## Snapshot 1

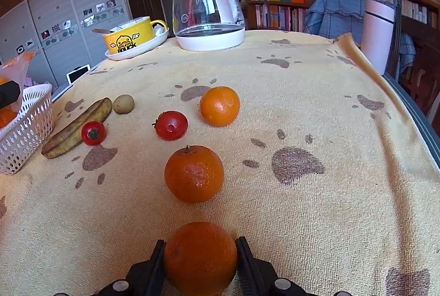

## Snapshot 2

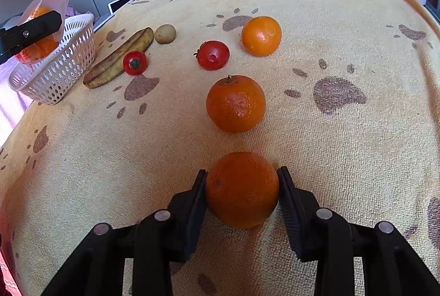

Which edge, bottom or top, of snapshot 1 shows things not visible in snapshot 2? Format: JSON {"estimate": "top"}
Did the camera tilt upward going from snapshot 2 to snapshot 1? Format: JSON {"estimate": "yes"}
